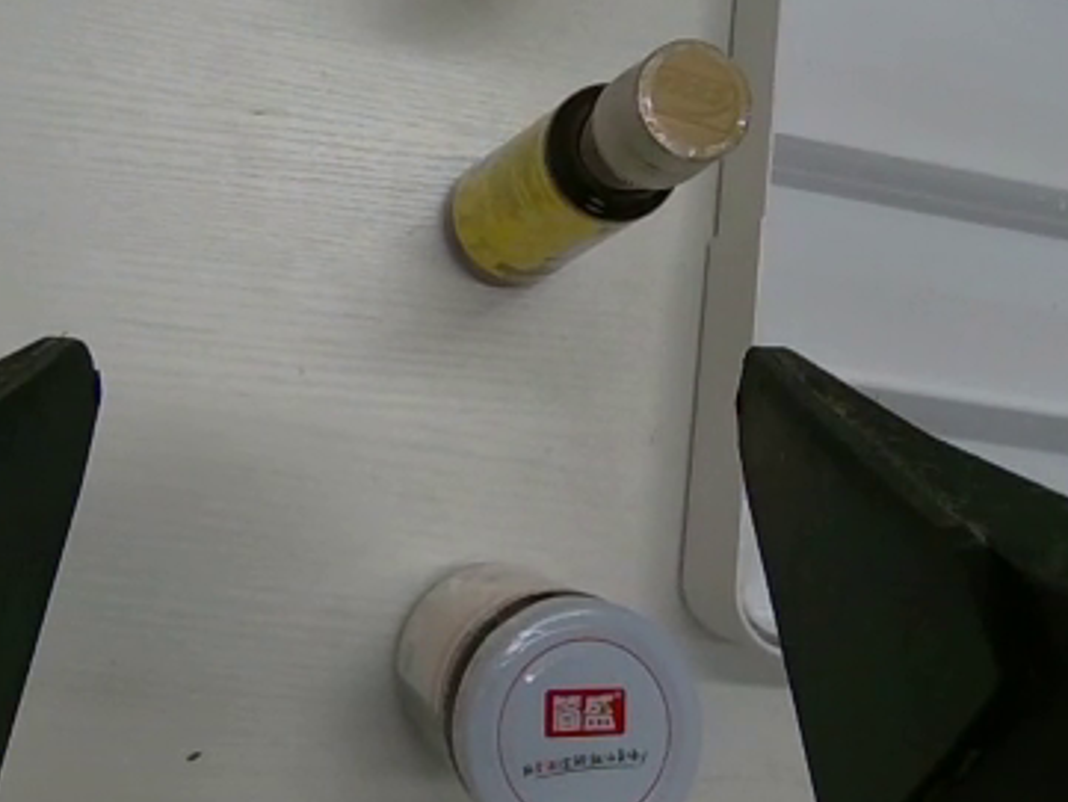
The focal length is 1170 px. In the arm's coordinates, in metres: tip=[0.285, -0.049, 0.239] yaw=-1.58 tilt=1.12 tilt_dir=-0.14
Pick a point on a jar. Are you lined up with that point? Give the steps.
Jar: pixel (548, 717)
Spot straight below the gripper: (251, 441)
Error right in the picture: about 0.065 m
Error up in the picture: about -0.068 m
Picture right, in the arm's axes = (cos(yaw), sin(yaw)) = (cos(-1.58), sin(-1.58)) = (-0.009, -1.000)
Picture up, in the arm's axes = (-sin(yaw), cos(yaw)) = (1.000, -0.009)
Move = error right * picture right + error up * picture up = 0.065 * (-0.009, -1.000) + (-0.068) * (1.000, -0.009) = (-0.069, -0.064) m
Target = tip + move = (0.285, -0.049) + (-0.069, -0.064) = (0.216, -0.113) m
Length of the move = sqrt((-0.069)^2 + (-0.064)^2) = 0.094 m
Lined up (within 0.02 m)? 0.094 >= 0.02, so no
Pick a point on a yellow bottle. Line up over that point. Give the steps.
Yellow bottle: pixel (593, 170)
Spot straight below the gripper: (251, 441)
Error right in the picture: about 0.069 m
Error up in the picture: about 0.061 m
Picture right, in the arm's axes = (cos(yaw), sin(yaw)) = (cos(-1.58), sin(-1.58)) = (-0.009, -1.000)
Picture up, in the arm's axes = (-sin(yaw), cos(yaw)) = (1.000, -0.009)
Move = error right * picture right + error up * picture up = 0.069 * (-0.009, -1.000) + 0.061 * (1.000, -0.009) = (0.060, -0.070) m
Target = tip + move = (0.285, -0.049) + (0.060, -0.070) = (0.345, -0.119) m
Length of the move = sqrt(0.060^2 + (-0.070)^2) = 0.092 m
Lined up before moving (within 0.02 m)? 0.092 >= 0.02, so no
